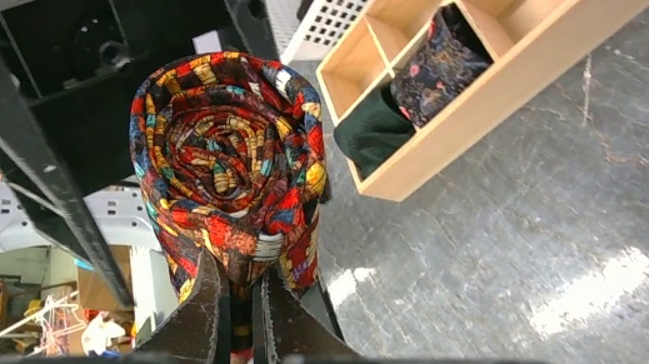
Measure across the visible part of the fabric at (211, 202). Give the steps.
Physical size: about 5.0 cm
Endpoints: (146, 208), (325, 194)
Apparent size = sqrt((325 - 146)^2 + (208 - 194)^2) = 180 px
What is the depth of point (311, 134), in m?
0.132
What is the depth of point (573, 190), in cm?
32.7
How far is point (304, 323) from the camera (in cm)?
8.9
